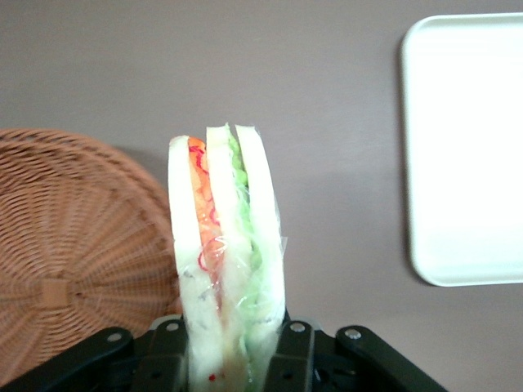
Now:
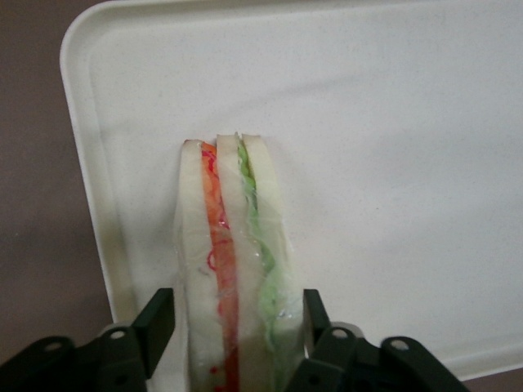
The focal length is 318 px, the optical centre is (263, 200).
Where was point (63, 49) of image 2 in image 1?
[408, 37]
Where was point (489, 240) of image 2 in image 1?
out of view
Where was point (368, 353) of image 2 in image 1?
on the gripper
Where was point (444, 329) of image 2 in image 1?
out of view
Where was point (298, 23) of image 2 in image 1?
out of view
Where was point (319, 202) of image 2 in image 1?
out of view
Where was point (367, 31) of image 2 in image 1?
out of view
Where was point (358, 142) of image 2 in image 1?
out of view
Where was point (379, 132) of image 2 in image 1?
out of view
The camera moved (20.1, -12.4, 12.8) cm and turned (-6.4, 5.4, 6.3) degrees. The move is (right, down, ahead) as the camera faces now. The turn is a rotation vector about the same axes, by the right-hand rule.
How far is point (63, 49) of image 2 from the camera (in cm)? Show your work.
Same point in image 1: (408, 37)
Lens distortion: small
Without the rotation = (408, 37) rotated by (6.4, -5.4, -6.3) degrees = (361, -18)
Parallax in x = 361 - 63 = 298 px
Pixels from centre = 361 - 263 = 98 px
Depth = (focal length * move right - pixels from centre * move ahead) / parallax = (318 * 20.1 - 98 * 12.8) / 298 = (6391.8 - 1254.4) / 298 = 5137.4 / 298 = 17.2 cm
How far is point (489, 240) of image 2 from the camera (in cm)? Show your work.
Same point in image 1: out of view, so can't triangulate
Depth ≈ 22.5 cm
